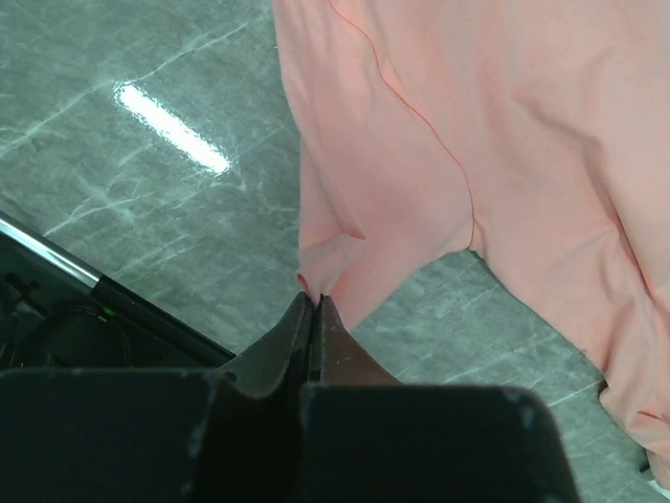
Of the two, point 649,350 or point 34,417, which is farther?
point 649,350

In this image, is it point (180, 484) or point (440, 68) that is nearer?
point (180, 484)

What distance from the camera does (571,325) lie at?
1.162 feet

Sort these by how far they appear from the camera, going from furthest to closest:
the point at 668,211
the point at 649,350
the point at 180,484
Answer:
1. the point at 649,350
2. the point at 668,211
3. the point at 180,484

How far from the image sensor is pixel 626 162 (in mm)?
289

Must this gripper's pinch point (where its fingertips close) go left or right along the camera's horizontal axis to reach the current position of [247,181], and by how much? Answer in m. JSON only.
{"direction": "left", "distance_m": 0.054}

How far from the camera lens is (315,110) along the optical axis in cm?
25.1

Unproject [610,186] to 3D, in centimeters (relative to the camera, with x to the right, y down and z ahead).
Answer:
(20.2, -4.9, 29.5)

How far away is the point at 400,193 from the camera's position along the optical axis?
269mm

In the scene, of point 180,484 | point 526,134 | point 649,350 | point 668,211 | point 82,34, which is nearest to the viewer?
point 180,484

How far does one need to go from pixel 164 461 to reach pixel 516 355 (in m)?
0.392

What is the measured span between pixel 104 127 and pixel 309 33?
145 mm

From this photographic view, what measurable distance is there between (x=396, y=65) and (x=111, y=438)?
0.877 feet

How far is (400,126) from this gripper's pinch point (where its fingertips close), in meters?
0.161

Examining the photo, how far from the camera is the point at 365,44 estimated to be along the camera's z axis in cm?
25.0

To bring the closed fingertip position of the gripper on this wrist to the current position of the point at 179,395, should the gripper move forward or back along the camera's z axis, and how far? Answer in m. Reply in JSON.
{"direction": "back", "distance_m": 0.116}

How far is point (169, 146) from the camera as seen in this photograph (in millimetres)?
272

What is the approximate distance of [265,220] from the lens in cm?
29.9

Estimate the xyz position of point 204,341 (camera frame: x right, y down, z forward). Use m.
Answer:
(-0.105, 0.071, 0.332)

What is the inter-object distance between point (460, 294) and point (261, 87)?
0.723 ft

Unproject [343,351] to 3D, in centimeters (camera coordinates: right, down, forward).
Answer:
(0.2, 2.2, 9.1)

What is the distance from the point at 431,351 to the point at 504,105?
0.675 feet

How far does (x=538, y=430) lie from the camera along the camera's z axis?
3.1cm

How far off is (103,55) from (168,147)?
0.210 feet

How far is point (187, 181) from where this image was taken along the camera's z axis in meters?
0.283

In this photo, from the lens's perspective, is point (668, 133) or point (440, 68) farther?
point (668, 133)

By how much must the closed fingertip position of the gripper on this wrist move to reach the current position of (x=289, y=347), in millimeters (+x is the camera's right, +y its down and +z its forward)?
(-4, 4, -56)
